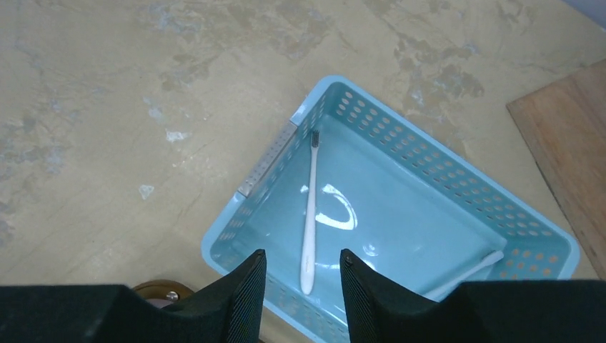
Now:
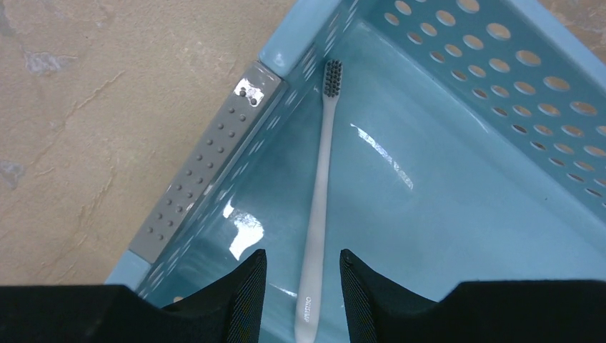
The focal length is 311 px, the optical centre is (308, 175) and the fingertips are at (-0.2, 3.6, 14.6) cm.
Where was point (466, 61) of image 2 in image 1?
[382, 134]
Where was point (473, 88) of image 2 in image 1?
[390, 147]
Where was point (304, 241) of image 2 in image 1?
[304, 222]
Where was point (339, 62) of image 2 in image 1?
[318, 131]
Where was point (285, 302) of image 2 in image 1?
[294, 264]
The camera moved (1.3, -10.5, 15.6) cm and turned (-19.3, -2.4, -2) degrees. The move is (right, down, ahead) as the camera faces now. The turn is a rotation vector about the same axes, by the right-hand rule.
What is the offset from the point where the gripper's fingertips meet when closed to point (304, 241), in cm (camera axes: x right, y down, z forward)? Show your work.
Same point in image 1: (304, 222)
Lens distortion: small
With the camera's turn undone = (304, 222) rotated by (19.3, 2.4, 2) degrees = (317, 116)
Shift in y = 116 − 241 = -125 px
Pixels from centre = 116 − 175 = -59 px
Depth = (focal length × move down − pixels from centre × move ahead) / shift = (311 × (-10.5) − (-59) × 15.6) / (-125) = (-3265.5 − (-920.4)) / (-125) = -2345.1 / (-125) = 18.8 cm
Right of the camera = (x − centre x) × depth / focal length = (304 − 308) × 18.8 / 311 = -0.2 cm
Down from the camera = (y − centre y) × depth / focal length = (241 − 175) × 18.8 / 311 = 4.0 cm
Offset = (right, down, depth) − fingertips = (-0.2, 4.0, 18.8) − (-0.2, 3.6, 14.6) = (0.0, 0.4, 4.2) cm
Is that point where the fingertips would close? no
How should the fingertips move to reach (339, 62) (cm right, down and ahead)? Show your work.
Same point in image 1: (318, 131)
Lens distortion: small
With the camera's turn undone = (318, 131) rotated by (19.3, 2.4, 2) degrees = (337, 15)
Shift in y = 15 − 62 = -47 px
Pixels from centre = 15 − 175 = -160 px
Depth = (focal length × move down − pixels from centre × move ahead) / shift = (311 × (-10.5) − (-160) × 15.6) / (-47) = (-3265.5 − (-2496)) / (-47) = -769.5 / (-47) = 16.4 cm
Right of the camera = (x − centre x) × depth / focal length = (339 − 308) × 16.4 / 311 = 1.6 cm
Down from the camera = (y − centre y) × depth / focal length = (62 − 175) × 16.4 / 311 = -6.0 cm
Offset = (right, down, depth) − fingertips = (1.6, -6.0, 16.4) − (-0.2, 3.6, 14.6) = (1.8, -9.6, 1.8) cm
Is that point where the fingertips would close? no
